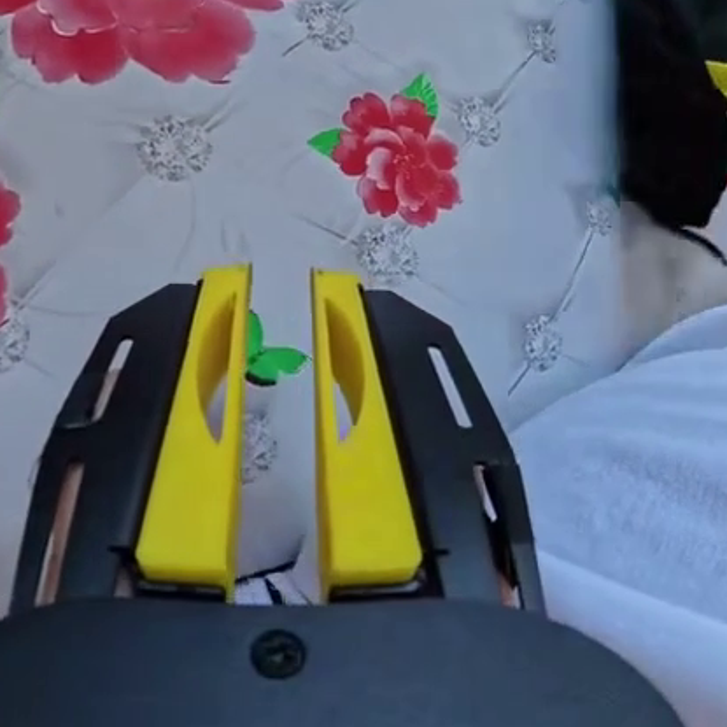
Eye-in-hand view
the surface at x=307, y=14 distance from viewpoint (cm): 30.5
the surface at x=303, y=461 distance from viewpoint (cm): 30.6
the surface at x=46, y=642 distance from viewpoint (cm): 4.8
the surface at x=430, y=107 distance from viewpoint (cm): 35.5
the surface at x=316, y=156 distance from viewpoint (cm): 31.2
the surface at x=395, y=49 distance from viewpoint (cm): 34.1
